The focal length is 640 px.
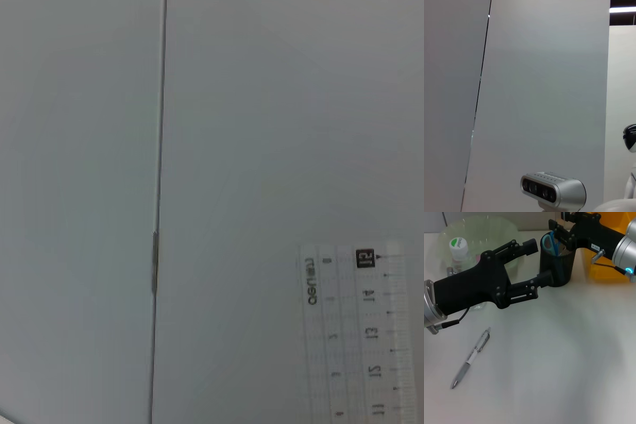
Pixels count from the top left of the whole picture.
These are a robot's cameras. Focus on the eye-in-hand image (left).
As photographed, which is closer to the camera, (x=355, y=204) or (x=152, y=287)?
(x=355, y=204)

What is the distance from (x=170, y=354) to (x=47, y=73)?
278mm

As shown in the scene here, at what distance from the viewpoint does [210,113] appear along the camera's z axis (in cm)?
44.0

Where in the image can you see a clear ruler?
(354,354)

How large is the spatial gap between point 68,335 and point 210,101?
0.257 meters

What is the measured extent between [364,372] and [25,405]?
389 millimetres

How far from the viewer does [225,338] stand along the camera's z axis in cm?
43.7

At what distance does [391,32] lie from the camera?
0.347 metres

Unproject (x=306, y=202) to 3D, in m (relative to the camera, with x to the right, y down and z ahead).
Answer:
(0.057, -0.006, 0.388)

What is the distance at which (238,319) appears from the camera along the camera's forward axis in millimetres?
428

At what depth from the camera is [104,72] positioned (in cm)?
52.1

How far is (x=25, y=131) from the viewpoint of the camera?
60.7 centimetres

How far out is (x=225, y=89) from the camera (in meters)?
0.431

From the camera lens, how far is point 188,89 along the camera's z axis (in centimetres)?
45.5

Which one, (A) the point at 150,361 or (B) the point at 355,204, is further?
(A) the point at 150,361

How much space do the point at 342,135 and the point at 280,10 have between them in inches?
3.56

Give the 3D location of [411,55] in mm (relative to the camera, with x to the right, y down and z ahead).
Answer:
(104, -81, 339)

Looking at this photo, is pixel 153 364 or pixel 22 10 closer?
pixel 153 364
